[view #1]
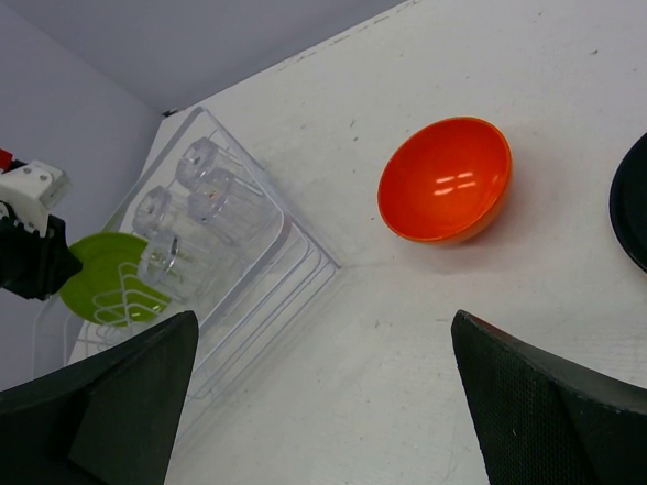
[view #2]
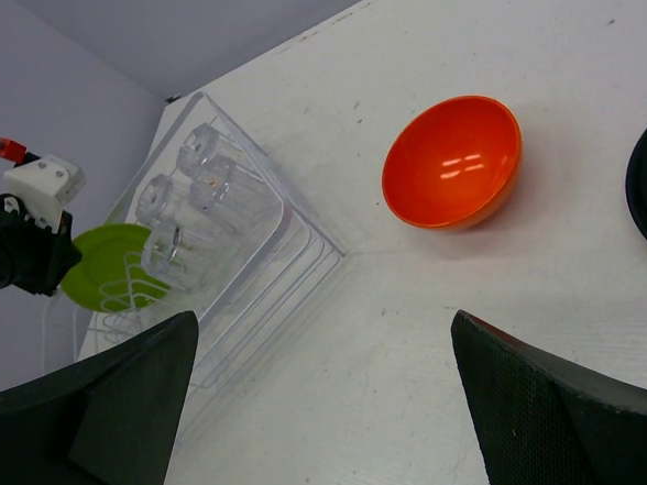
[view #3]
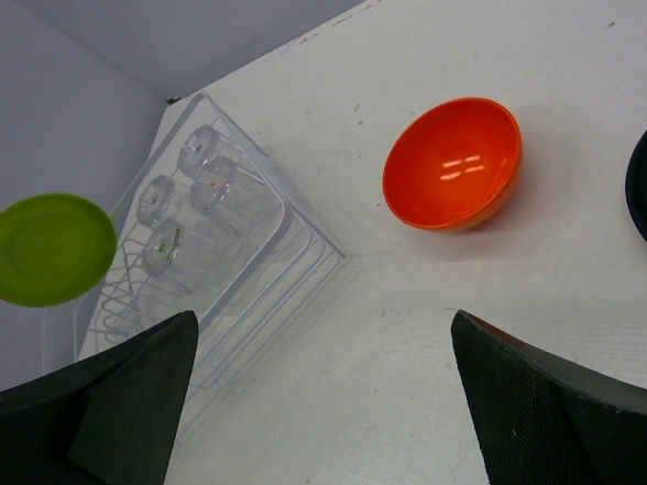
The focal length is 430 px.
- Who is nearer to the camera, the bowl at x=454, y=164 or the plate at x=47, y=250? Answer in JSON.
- {"answer": "bowl"}
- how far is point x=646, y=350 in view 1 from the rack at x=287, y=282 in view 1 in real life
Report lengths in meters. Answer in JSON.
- {"answer_m": 0.331}
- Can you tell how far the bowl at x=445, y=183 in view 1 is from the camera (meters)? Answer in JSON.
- {"answer_m": 0.375}
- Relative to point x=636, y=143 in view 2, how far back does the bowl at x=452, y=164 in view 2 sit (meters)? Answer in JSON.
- {"answer_m": 0.081}
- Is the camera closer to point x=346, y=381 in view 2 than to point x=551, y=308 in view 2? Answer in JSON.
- {"answer": false}
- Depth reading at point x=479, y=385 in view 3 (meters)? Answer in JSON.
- {"answer_m": 0.123}
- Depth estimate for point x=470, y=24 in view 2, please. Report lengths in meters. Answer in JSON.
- {"answer_m": 0.442}
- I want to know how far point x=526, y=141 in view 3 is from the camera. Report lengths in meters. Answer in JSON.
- {"answer_m": 0.355}
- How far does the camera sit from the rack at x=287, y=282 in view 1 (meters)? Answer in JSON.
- {"answer_m": 0.488}
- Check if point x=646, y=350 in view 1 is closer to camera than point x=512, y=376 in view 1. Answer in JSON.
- {"answer": false}
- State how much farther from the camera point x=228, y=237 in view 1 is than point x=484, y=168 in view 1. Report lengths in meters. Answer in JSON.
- {"answer_m": 0.117}
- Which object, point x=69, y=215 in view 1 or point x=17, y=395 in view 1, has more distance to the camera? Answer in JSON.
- {"answer": "point x=69, y=215 in view 1"}
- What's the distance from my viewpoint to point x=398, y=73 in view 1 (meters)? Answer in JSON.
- {"answer_m": 0.513}
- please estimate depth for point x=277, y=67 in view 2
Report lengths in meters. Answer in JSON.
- {"answer_m": 0.671}
